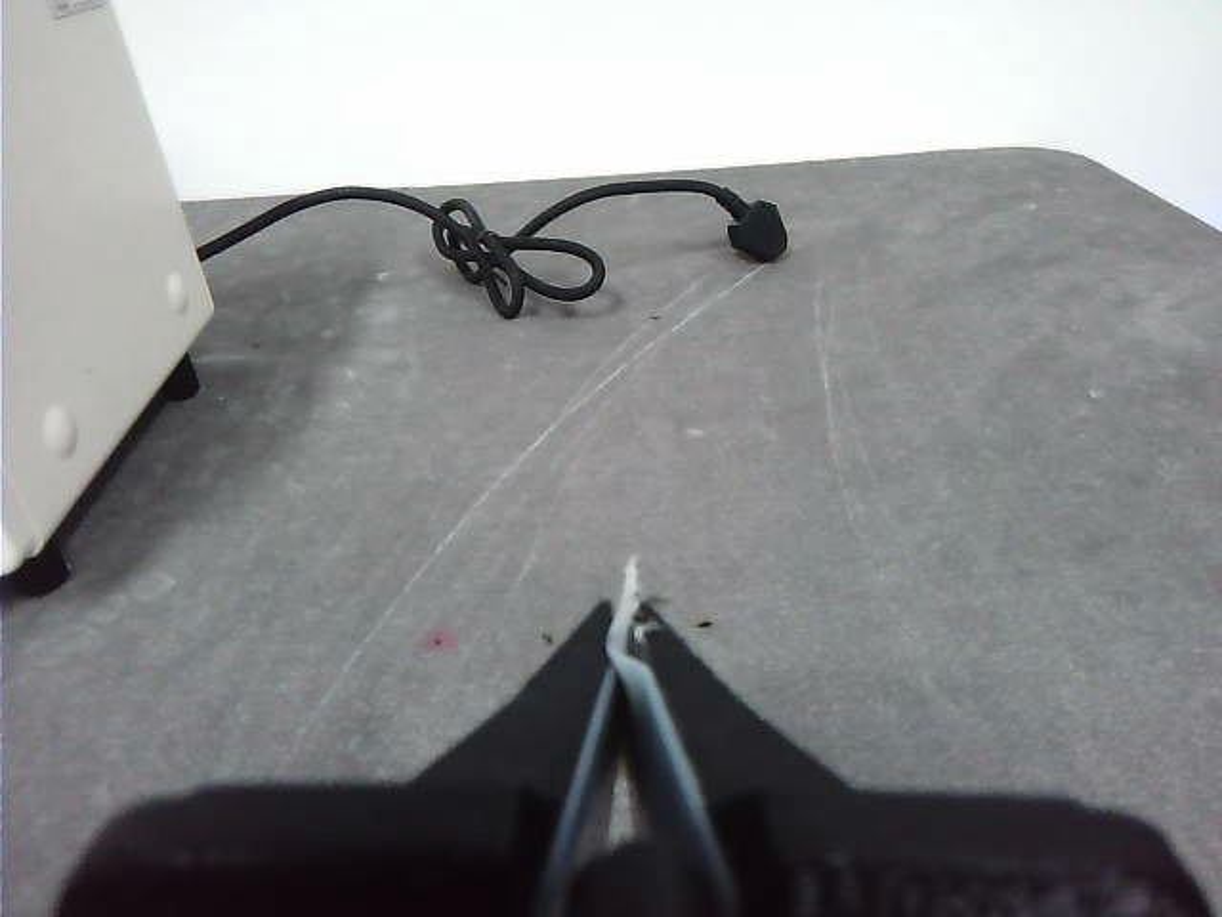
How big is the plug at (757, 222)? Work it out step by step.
True span ≈ 3.4 cm
Edges: (757, 201), (757, 258)
Apparent span = 258 - 201 = 57 px
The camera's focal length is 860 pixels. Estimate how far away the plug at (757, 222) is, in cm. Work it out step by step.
Depth = focal length × true span / apparent span = 860 × 3.4 / 57 = 51.3 cm
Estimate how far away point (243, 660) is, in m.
0.281
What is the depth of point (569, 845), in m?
0.080
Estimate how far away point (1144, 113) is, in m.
0.707
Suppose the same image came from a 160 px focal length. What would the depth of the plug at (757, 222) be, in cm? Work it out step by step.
Depth = focal length × true span / apparent span = 160 × 3.4 / 57 = 9.5 cm
